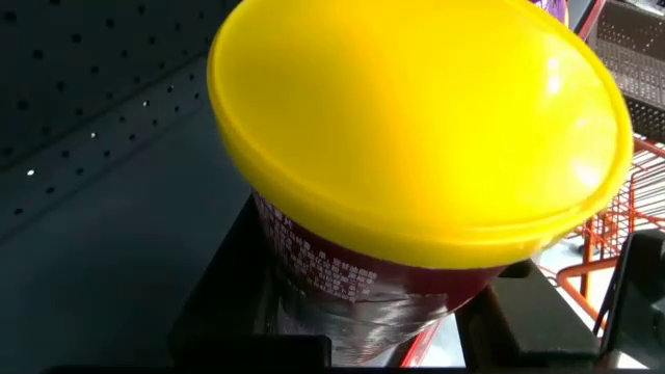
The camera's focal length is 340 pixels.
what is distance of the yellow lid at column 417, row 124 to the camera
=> Around 2.0 in
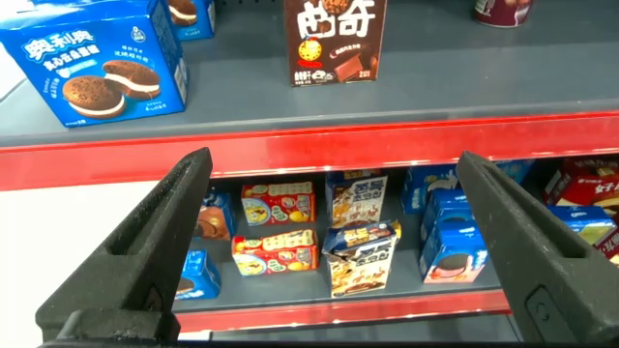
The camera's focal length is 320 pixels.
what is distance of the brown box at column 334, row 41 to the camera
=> Around 11.6 in
